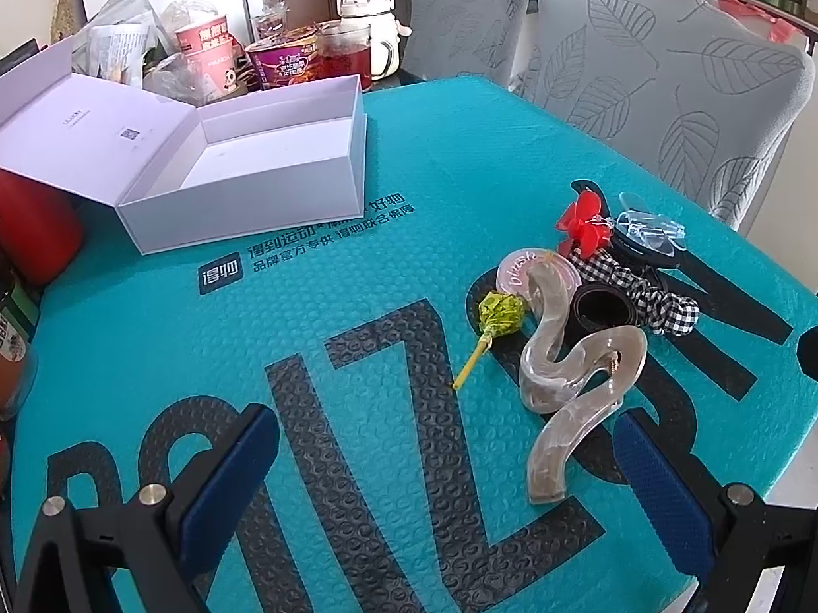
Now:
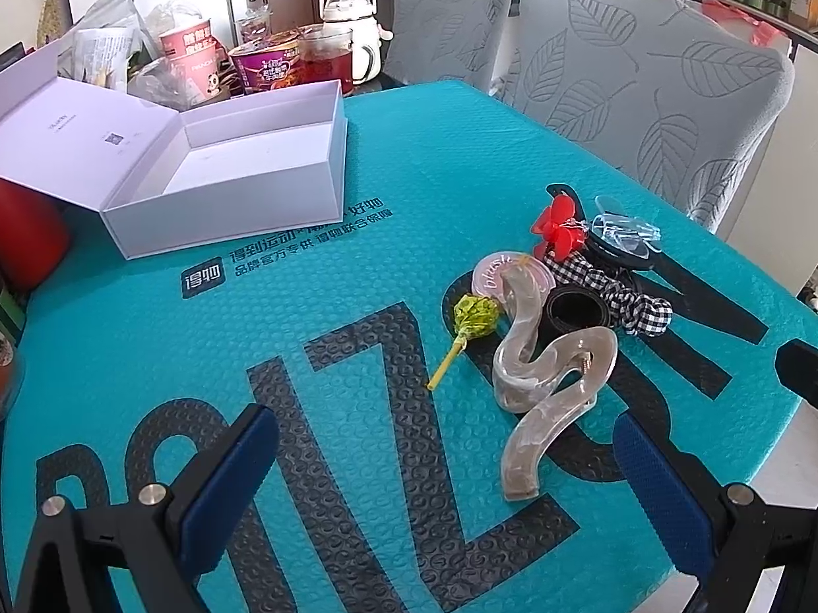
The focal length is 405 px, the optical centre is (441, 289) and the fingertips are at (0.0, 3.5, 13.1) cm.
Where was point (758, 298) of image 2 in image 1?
[782, 297]
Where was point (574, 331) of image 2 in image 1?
[601, 330]
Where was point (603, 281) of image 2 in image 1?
[630, 279]
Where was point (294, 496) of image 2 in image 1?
[313, 497]
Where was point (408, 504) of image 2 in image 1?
[430, 506]
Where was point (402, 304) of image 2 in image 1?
[425, 302]
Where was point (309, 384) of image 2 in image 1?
[328, 383]
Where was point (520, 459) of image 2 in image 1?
[547, 461]
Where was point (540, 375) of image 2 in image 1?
[567, 375]
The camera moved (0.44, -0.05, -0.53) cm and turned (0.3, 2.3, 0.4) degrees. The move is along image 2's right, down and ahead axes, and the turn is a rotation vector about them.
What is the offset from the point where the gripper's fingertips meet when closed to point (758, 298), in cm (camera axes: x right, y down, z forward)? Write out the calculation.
Same point in image 1: (782, 297)
Lens distortion: too large to triangulate
Depth ≈ 24.1 cm
Right of the camera ≈ 24.4 cm
Down from the camera ≈ 0.7 cm
Offset = (right, down, depth) − fingertips = (24.4, 0.7, 24.1) − (0.0, 3.5, 13.1) = (24.4, -2.8, 11.0) cm
Between the fingers? no
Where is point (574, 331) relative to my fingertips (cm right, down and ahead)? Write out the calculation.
Same point in image 1: (601, 330)
Lens distortion: small
Corrected for the turn = (601, 330) rotated by (-0.3, -2.3, -0.4) degrees = (583, 330)
Shift in x = 583 − 574 = 9 px, too small to triangulate
Depth ≈ 19.8 cm
Right of the camera ≈ 6.8 cm
Down from the camera ≈ 2.1 cm
Offset = (right, down, depth) − fingertips = (6.8, 2.1, 19.8) − (0.0, 3.5, 13.1) = (6.8, -1.4, 6.7) cm
Between the fingers? no
